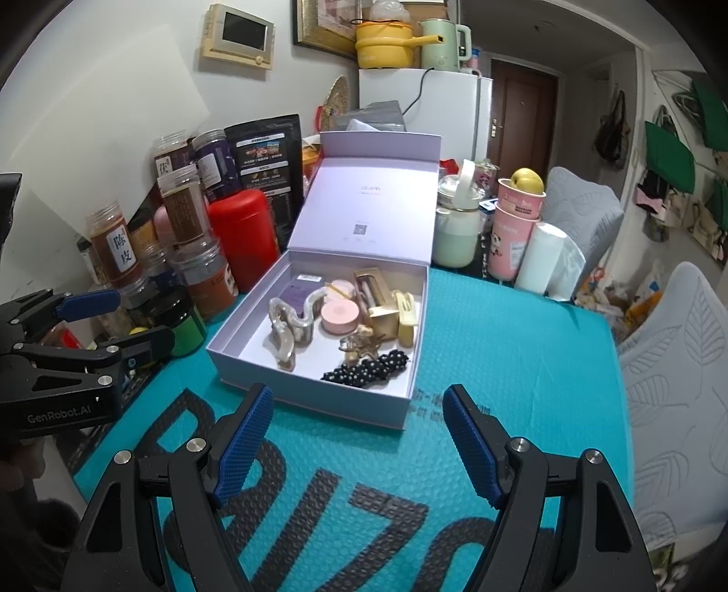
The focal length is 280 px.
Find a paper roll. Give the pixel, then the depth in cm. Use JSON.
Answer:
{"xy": [542, 259], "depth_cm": 38.9}

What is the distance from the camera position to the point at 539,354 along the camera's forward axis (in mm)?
323

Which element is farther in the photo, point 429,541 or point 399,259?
point 399,259

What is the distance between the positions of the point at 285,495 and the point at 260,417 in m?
0.17

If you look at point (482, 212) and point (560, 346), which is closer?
point (560, 346)

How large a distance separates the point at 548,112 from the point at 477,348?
12.660 feet

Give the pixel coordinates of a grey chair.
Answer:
(674, 364)

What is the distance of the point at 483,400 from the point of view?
11.16 inches

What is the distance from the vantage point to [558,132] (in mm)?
2217

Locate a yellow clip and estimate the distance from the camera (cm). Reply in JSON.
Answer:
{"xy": [405, 318], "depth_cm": 33.7}

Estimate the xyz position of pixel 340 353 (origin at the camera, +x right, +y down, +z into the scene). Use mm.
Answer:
(-23, 52, 342)

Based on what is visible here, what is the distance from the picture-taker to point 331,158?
1.599ft

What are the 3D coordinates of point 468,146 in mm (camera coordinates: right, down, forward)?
(414, -616, 864)

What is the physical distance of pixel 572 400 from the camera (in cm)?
26.4

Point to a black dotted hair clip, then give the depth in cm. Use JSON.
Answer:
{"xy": [364, 371], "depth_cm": 29.4}

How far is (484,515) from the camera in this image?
0.19 metres

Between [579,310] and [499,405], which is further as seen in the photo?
[579,310]

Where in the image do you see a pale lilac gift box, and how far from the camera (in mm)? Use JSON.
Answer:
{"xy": [255, 367], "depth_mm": 262}

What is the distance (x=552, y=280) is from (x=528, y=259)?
2.30 inches

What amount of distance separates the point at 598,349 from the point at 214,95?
873 mm

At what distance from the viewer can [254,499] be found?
0.20m

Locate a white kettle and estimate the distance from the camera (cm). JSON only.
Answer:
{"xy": [457, 232], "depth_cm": 43.6}

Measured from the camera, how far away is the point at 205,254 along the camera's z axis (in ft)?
1.09
